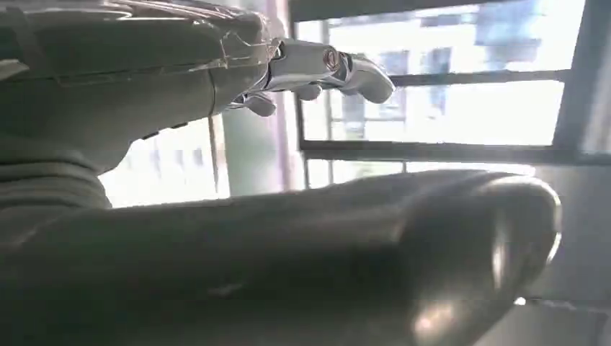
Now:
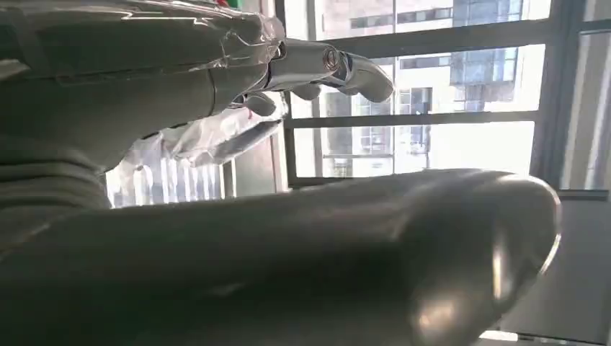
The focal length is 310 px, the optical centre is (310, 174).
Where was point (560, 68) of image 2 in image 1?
[599, 20]
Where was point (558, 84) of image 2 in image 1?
[595, 39]
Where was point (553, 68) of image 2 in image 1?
[592, 20]
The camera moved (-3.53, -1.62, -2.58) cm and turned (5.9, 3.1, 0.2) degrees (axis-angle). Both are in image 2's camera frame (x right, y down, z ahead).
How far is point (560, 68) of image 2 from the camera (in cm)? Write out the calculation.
In image 1: (599, 20)
Lens distortion: small
Without the rotation = (599, 20) rotated by (-5.9, -3.1, -0.2) degrees = (557, 63)
Shift in y = 63 − 68 = -5 px, too small to triangulate
Estimated depth ≈ 152.2 cm
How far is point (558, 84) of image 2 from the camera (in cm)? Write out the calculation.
In image 1: (595, 39)
Lens distortion: small
Without the rotation = (595, 39) rotated by (-5.9, -3.1, -0.2) degrees = (556, 80)
Shift in y = 80 − 84 = -4 px, too small to triangulate
Estimated depth ≈ 153.2 cm
